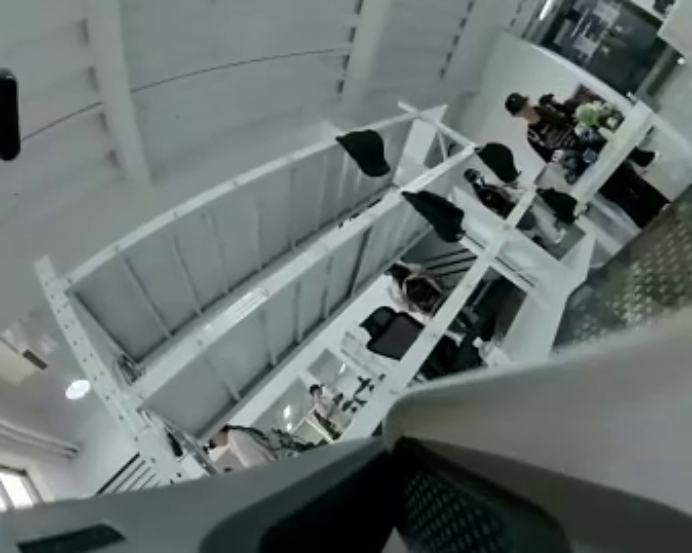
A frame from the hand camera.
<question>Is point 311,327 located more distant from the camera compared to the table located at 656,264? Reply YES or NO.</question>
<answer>YES</answer>
